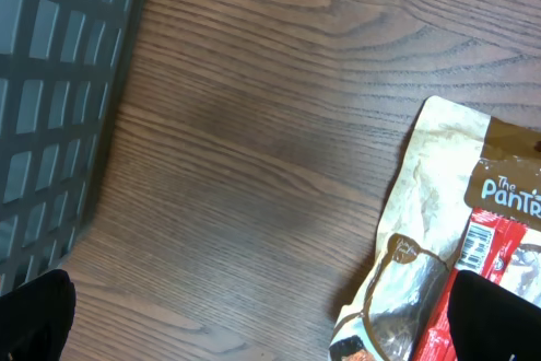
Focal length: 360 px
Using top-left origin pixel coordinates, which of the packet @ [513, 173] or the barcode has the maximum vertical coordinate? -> the barcode
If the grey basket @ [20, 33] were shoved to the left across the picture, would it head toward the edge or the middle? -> the edge
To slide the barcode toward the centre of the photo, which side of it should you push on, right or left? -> right
